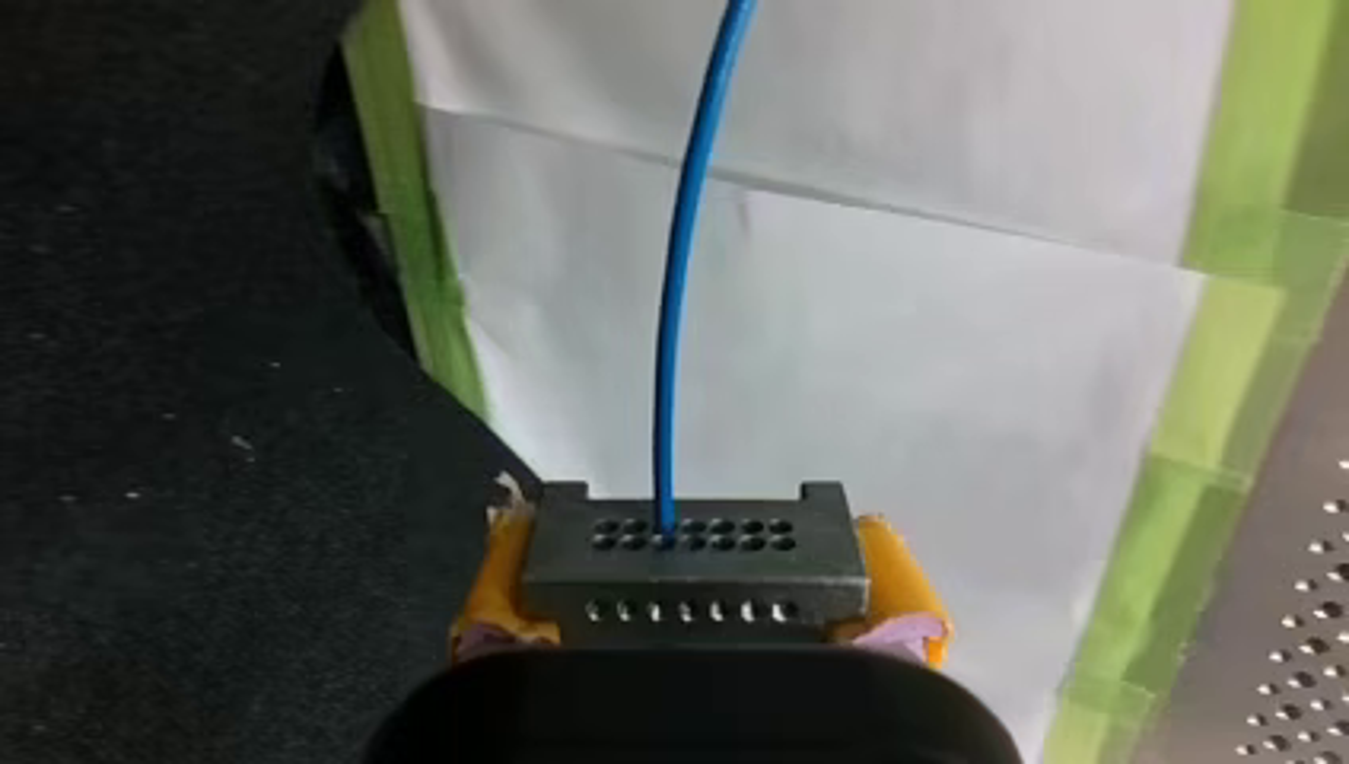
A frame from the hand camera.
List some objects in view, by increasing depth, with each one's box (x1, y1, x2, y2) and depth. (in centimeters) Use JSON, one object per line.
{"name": "green masking tape", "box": [1044, 0, 1349, 764], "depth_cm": 33.4}
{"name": "white paper sheet", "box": [404, 0, 1231, 264], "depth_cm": 34.7}
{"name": "perforated metal plate", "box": [1136, 293, 1349, 764], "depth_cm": 41.8}
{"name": "white paper sheet", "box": [426, 111, 1203, 761], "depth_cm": 42.2}
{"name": "green masking tape", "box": [344, 0, 487, 417], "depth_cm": 51.3}

